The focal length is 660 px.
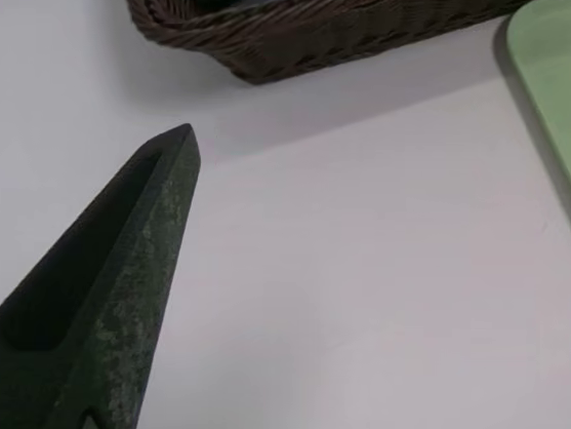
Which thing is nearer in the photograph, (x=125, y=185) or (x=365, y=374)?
(x=125, y=185)

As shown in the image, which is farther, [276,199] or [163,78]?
[163,78]

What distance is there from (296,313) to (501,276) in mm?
117

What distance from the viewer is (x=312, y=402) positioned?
1.182 feet

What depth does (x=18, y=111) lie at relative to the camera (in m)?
0.500

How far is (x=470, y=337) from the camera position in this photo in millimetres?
351

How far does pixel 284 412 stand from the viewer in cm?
36.2

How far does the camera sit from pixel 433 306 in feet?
1.193

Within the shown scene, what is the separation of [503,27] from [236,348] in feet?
0.886

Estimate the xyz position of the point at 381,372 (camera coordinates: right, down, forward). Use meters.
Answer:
(0.053, 0.084, 0.357)

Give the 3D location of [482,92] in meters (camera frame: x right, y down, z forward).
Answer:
(0.128, -0.078, 0.411)

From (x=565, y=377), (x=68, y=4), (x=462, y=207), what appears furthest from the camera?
(x=68, y=4)

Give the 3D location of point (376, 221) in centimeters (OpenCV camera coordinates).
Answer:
(5.6, 0.4, 39.4)

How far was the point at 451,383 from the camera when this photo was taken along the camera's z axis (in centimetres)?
34.5

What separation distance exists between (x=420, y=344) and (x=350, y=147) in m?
0.133

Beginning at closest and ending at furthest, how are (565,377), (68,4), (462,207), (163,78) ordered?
(565,377), (462,207), (163,78), (68,4)

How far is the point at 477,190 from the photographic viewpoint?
38.5 cm

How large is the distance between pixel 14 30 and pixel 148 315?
0.500 meters

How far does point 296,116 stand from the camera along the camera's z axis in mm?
439

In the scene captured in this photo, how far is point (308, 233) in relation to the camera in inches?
15.83

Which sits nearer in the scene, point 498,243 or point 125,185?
point 125,185

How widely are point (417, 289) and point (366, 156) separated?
93 millimetres

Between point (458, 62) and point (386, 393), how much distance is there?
0.715 ft
